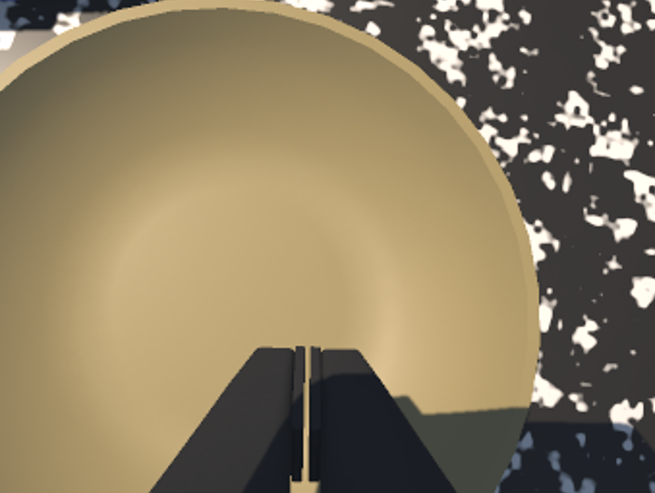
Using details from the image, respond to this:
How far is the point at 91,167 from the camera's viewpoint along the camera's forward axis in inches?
5.72

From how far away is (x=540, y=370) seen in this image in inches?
6.62

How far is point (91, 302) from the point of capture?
14.7cm

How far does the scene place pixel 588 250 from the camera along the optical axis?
17.4cm

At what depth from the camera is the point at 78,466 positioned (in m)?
0.137

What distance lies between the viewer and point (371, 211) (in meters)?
0.158

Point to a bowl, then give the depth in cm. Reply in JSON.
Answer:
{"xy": [184, 261], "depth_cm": 15.2}

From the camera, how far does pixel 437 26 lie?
175 millimetres

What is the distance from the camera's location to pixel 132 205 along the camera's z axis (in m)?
0.151
